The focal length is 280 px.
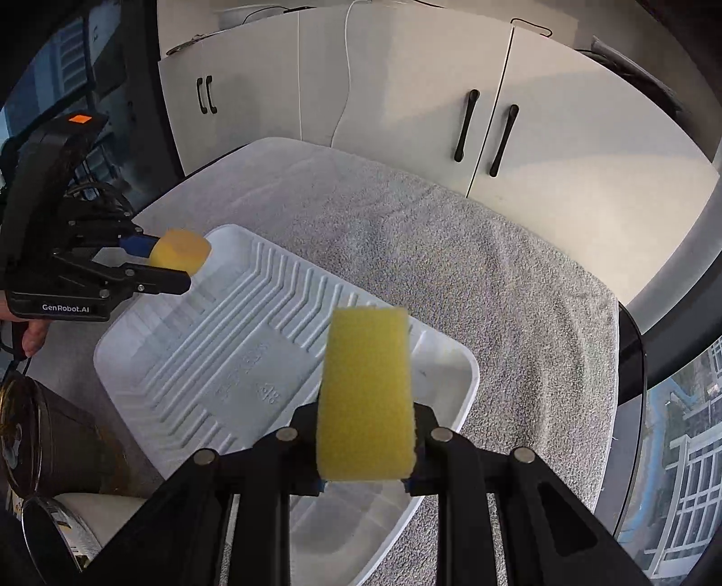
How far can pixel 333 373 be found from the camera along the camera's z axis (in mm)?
76

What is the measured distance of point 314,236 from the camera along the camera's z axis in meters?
0.287

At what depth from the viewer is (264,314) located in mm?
227

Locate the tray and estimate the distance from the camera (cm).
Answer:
(226, 361), 20.1 cm

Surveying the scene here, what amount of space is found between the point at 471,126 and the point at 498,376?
0.366 meters

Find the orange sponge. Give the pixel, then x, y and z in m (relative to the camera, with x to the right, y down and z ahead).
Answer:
[181, 250], at (-0.124, -0.043, 0.156)

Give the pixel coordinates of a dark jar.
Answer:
(45, 442)

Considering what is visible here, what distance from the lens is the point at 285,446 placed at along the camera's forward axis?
0.241 ft

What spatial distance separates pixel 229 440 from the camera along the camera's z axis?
16.7 centimetres

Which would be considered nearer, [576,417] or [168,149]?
[576,417]

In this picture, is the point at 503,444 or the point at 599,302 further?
the point at 599,302

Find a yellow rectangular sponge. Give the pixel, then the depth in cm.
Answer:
(366, 397), 7.1 cm

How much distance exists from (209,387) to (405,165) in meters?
0.464

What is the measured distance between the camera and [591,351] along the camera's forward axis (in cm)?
22.4

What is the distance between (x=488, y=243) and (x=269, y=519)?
32.8 centimetres

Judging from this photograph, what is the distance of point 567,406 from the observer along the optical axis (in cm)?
19.1

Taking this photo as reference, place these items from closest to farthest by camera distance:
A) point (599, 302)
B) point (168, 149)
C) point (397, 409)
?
1. point (397, 409)
2. point (599, 302)
3. point (168, 149)

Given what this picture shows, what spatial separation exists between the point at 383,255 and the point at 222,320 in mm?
166

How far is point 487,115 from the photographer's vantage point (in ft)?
0.991

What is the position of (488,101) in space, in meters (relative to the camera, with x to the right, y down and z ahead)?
(0.184, -0.310, 0.284)

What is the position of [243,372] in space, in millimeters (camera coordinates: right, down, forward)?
(-92, 46, 198)
